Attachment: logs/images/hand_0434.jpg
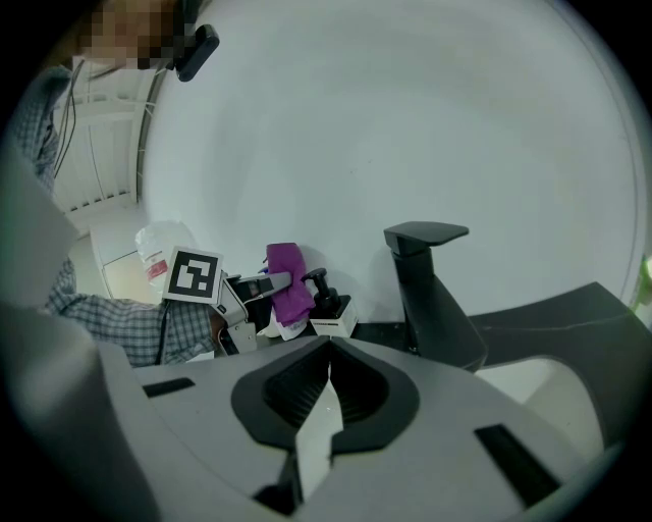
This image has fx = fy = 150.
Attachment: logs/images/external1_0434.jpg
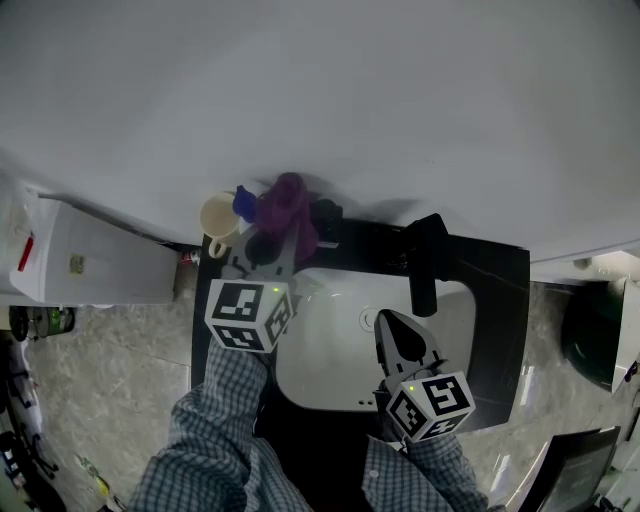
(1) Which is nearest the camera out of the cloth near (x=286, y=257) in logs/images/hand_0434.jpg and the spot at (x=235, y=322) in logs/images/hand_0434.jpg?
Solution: The spot at (x=235, y=322) in logs/images/hand_0434.jpg, it seems.
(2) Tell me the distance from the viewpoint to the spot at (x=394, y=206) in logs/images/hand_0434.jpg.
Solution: 20.9 centimeters, roughly.
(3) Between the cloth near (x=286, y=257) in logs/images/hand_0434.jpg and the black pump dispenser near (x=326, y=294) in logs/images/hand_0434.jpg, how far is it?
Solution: About 10.0 centimeters apart.
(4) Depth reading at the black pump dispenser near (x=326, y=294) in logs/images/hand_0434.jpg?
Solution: Maybe 28.6 centimeters.
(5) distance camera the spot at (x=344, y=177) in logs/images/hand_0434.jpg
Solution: Maybe 22.4 centimeters.
